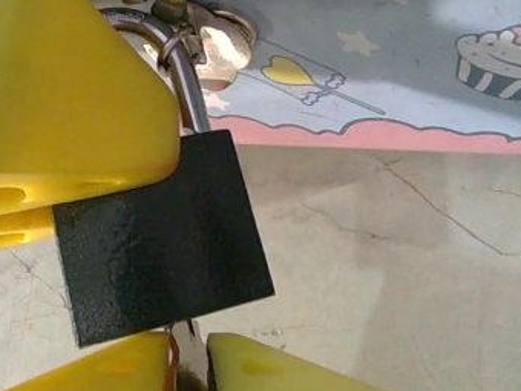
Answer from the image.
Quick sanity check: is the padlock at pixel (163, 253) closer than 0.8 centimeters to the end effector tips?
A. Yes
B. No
B
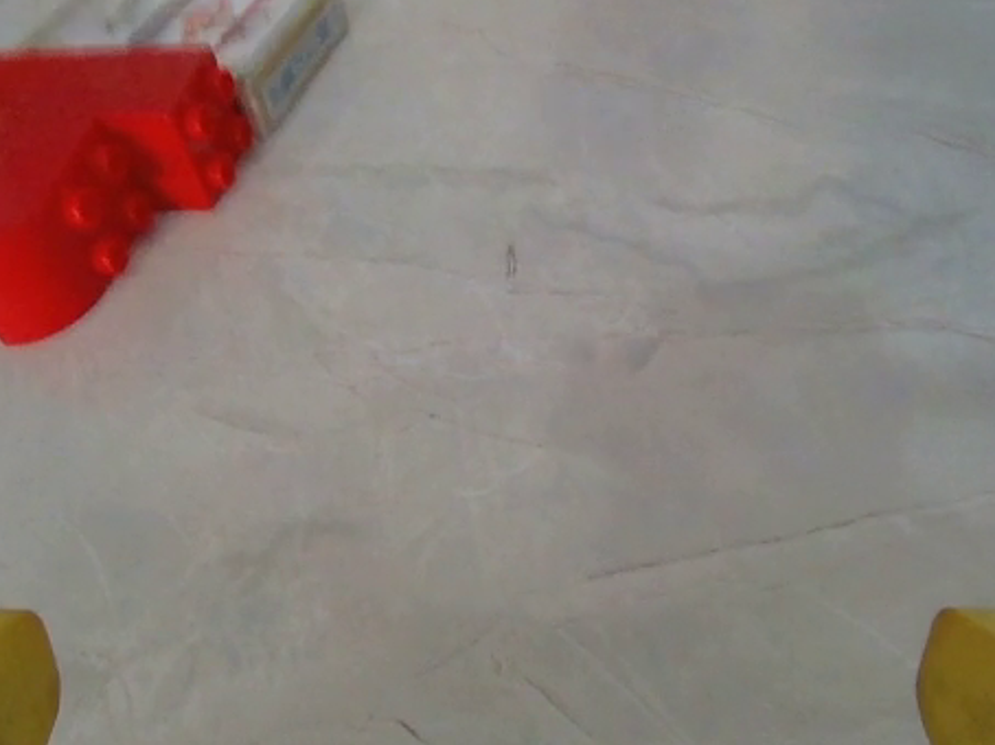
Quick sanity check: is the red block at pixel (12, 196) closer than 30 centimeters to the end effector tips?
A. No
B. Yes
B
